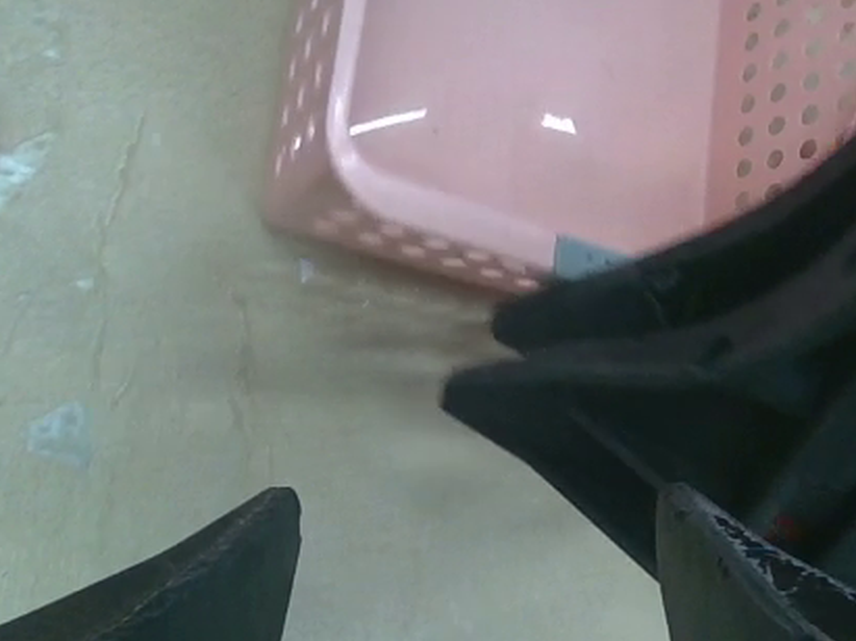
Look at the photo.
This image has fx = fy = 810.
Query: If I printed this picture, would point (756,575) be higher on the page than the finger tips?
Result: No.
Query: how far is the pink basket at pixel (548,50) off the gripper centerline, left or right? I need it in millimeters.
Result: Right: 21 mm.
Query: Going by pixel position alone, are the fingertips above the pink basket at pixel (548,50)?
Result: No.
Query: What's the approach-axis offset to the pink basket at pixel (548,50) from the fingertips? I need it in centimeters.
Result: 22.8 cm.
